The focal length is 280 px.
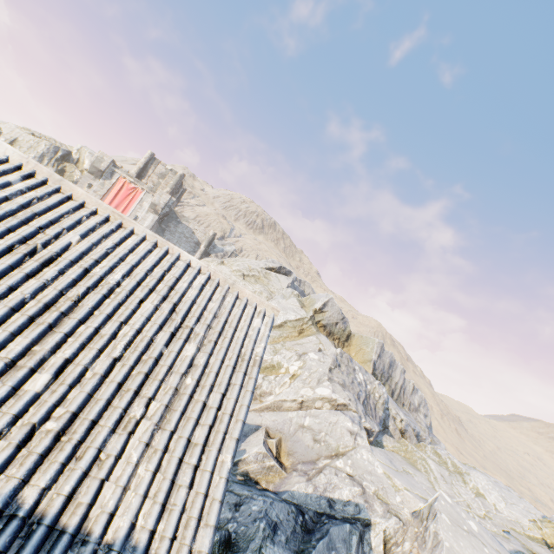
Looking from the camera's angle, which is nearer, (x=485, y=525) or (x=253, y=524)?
(x=253, y=524)

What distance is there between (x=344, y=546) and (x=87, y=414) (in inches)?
343

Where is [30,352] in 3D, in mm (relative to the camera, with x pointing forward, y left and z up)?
(2764, 2447, -759)

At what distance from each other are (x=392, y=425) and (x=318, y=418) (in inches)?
433

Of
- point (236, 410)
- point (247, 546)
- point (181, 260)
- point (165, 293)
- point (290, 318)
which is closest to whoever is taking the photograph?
point (236, 410)

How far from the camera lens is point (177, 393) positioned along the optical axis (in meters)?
3.26

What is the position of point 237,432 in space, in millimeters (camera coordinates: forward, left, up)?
(3307, 469, -1860)

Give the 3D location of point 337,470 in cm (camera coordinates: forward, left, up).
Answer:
(1005, -219, -700)

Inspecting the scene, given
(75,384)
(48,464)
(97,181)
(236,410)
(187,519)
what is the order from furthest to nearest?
(97,181) > (236,410) > (75,384) > (187,519) > (48,464)

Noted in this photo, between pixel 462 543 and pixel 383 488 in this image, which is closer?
pixel 462 543

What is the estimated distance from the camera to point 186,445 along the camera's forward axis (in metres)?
2.97

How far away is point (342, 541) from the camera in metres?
7.71

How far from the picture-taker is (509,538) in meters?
10.8

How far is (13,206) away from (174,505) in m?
3.94

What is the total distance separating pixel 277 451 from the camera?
1166 cm

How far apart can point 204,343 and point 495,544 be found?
37.5 ft

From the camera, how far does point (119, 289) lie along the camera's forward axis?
11.8ft

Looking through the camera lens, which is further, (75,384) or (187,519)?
(75,384)

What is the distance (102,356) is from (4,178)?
284 centimetres

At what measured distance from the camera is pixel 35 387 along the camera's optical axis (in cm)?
259

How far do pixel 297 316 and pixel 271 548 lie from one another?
19.6 meters

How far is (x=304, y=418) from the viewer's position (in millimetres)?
13077

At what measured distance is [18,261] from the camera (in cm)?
316
